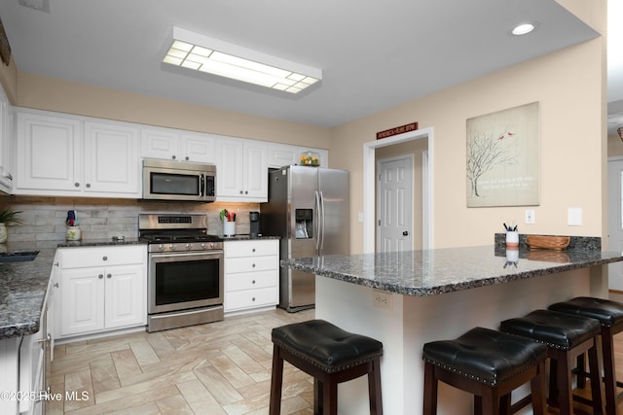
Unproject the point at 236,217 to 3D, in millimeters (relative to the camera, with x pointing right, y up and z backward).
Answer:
(-977, -126, -4586)

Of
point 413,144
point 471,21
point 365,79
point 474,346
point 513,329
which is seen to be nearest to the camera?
point 474,346

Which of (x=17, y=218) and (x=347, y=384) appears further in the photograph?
(x=17, y=218)

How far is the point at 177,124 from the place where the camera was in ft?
12.9

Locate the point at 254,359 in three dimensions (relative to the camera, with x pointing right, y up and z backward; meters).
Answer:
(-0.46, -1.22, -2.85)

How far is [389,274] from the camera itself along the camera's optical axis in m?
1.38

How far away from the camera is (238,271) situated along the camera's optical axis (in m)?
4.04

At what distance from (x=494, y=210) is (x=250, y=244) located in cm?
256

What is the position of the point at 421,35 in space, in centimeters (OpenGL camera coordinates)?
(78, 121, -249)

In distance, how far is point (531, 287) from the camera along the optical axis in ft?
7.07

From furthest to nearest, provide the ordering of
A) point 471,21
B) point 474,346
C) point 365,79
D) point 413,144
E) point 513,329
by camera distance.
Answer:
point 413,144 → point 365,79 → point 471,21 → point 513,329 → point 474,346

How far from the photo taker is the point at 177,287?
3613mm

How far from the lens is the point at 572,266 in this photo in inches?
69.0

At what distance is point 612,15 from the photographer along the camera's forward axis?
2559 mm

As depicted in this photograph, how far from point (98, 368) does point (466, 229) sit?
326cm

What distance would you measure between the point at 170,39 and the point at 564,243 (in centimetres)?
309

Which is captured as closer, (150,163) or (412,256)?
(412,256)

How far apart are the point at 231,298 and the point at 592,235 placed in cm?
334

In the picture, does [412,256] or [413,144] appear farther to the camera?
[413,144]

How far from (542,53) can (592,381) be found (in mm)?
2310

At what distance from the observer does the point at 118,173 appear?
3.59 metres

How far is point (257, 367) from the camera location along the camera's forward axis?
2.68 meters

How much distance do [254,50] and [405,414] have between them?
2529mm
